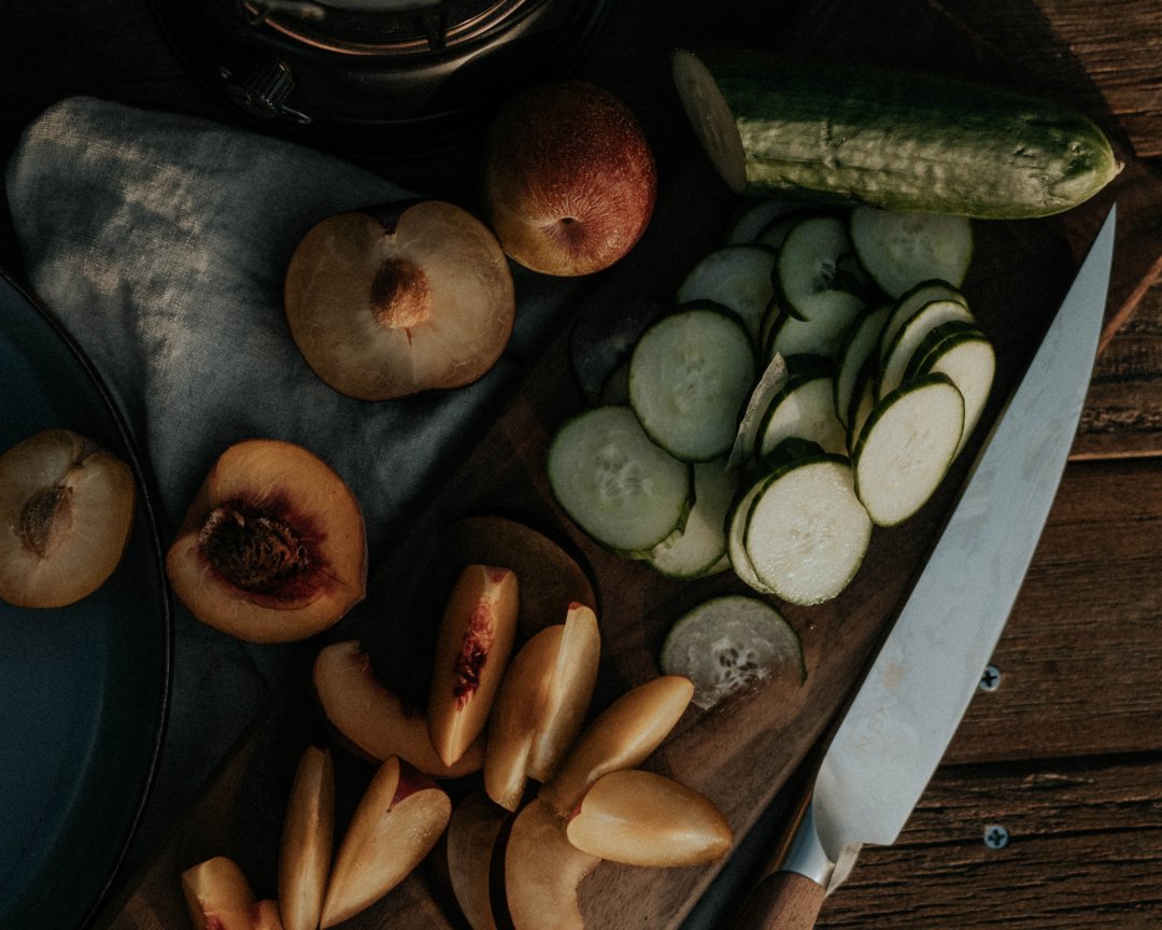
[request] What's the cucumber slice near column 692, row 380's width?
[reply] 43 millimetres
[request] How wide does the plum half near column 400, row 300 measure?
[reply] 62 millimetres
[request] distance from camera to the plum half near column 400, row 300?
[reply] 413 millimetres
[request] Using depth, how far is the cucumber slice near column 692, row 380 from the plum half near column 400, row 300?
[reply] 82 millimetres
